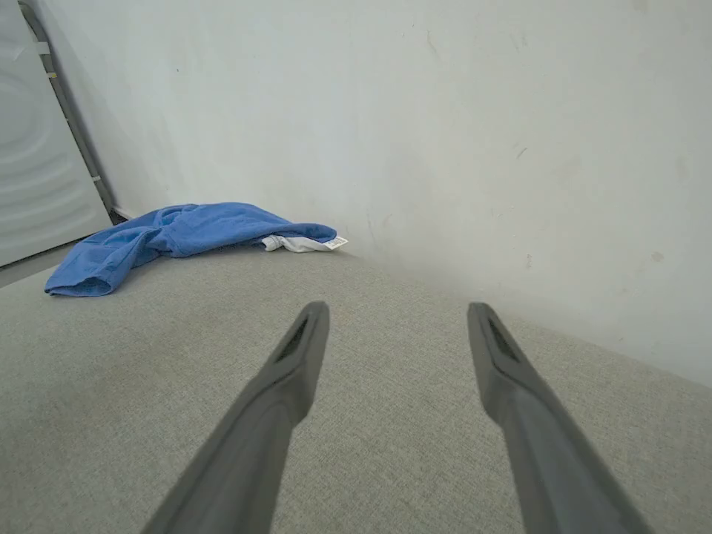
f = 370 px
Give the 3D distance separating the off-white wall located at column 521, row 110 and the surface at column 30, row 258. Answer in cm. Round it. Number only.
180
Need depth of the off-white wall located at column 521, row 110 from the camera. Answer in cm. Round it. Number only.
36
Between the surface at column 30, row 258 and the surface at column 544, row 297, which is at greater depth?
surface at column 30, row 258
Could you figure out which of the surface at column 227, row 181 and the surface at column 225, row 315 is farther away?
surface at column 227, row 181
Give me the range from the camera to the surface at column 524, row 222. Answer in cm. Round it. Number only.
41
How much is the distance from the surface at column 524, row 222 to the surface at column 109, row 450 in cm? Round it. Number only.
42
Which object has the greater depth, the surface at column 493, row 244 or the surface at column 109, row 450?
surface at column 493, row 244
